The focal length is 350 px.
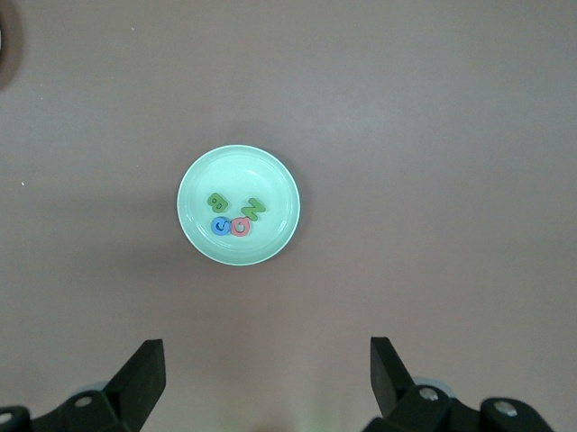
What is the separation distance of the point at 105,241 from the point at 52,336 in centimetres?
21.1

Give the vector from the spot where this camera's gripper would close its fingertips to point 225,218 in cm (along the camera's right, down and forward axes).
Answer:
(-9.8, -5.8, 42.1)

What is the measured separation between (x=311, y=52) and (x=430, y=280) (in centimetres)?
43.6

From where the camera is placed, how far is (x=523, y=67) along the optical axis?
1.818ft

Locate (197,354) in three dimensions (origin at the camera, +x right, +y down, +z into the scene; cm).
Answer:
(-17.0, 25.2, 63.8)

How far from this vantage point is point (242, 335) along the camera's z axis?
2.075ft

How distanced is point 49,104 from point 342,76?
0.471m

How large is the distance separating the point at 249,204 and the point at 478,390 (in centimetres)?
55.9

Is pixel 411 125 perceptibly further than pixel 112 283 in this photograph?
No

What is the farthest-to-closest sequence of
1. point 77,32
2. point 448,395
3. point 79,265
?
point 79,265 → point 77,32 → point 448,395

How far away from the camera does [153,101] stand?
556 millimetres

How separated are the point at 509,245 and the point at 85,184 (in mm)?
736

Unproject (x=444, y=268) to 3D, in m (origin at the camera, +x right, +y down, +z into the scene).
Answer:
(0.273, 0.091, 0.615)

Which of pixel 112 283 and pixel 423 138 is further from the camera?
pixel 112 283

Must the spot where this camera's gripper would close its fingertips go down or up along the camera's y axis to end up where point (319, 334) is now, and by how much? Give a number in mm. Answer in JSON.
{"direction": "down", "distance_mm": 154}

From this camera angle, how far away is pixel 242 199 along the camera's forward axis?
581 mm

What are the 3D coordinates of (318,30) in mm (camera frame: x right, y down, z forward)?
(44, -292, 540)

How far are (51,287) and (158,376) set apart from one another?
599 millimetres

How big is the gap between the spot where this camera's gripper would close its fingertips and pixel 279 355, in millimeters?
516

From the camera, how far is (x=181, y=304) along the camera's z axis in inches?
24.40

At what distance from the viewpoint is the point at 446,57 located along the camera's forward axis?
1.805 ft

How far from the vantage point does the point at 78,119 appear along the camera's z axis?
55.9 centimetres

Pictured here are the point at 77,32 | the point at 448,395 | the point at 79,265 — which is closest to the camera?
the point at 448,395

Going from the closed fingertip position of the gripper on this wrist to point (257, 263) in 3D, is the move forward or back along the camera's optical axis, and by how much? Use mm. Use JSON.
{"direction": "forward", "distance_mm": 417}

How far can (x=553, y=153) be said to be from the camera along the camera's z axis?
58.0cm

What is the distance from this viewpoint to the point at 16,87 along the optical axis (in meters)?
0.548
